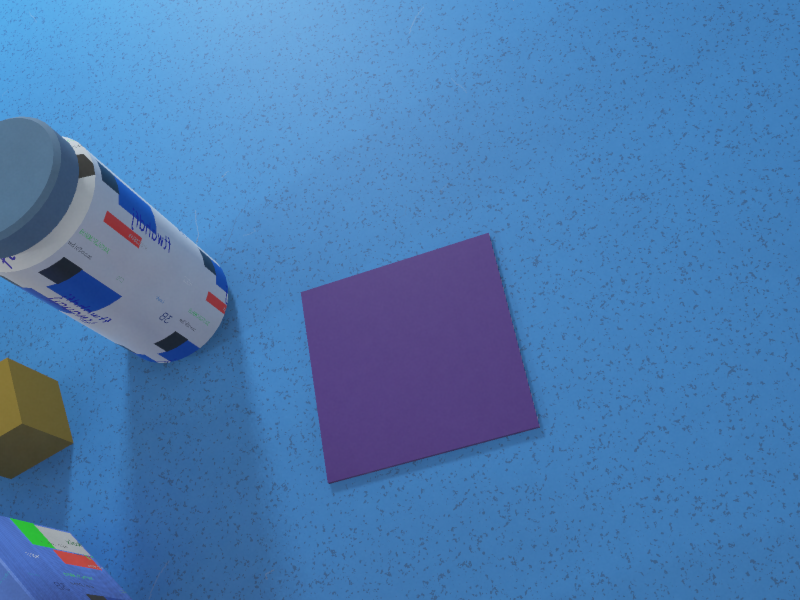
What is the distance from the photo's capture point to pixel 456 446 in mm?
381

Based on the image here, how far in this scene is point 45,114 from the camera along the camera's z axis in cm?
55.1

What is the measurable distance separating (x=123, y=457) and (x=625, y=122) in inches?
11.77

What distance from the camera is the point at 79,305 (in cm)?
37.4

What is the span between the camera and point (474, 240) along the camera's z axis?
418 mm

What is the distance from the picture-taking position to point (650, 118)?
1.369 feet

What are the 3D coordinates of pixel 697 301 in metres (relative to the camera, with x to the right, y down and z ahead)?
(0.129, 0.001, 0.376)

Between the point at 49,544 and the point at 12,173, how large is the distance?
0.170 meters

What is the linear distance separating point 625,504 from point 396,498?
0.098m

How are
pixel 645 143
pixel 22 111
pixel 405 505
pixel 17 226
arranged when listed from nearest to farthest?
1. pixel 17 226
2. pixel 405 505
3. pixel 645 143
4. pixel 22 111

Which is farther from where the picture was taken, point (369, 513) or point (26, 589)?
point (369, 513)

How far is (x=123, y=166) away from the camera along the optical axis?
0.513 metres

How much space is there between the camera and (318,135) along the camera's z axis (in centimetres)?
47.6

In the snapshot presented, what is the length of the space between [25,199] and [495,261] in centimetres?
20.6

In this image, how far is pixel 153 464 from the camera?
42.7 cm

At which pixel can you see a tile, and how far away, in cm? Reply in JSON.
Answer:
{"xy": [415, 360], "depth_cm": 40.3}

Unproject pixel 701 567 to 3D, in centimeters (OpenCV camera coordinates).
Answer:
(11.7, 10.4, 33.5)

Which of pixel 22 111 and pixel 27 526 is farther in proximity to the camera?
pixel 22 111
